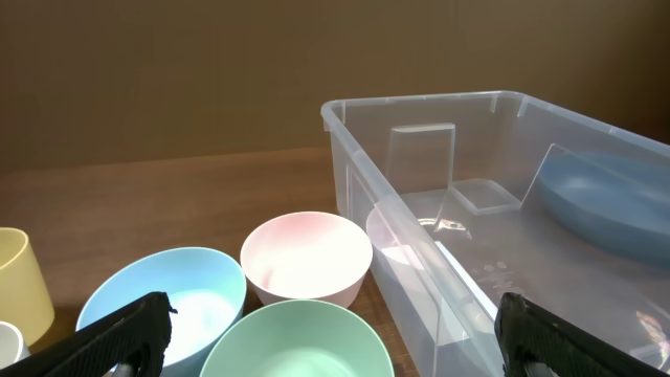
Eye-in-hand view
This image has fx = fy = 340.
The dark blue round bowl at [603, 194] lies at roughly thirty-five centimetres from the camera.
In the plane at right angles to the fingers, the tool must move to align with the container at [300, 338] by three centimetres left and fifteen centimetres down.
The distance between the lens and the light blue bowl at [194, 272] is thirty-one centimetres.
The approach-axis offset between the TCP and the container at [300, 338] is eleven centimetres.
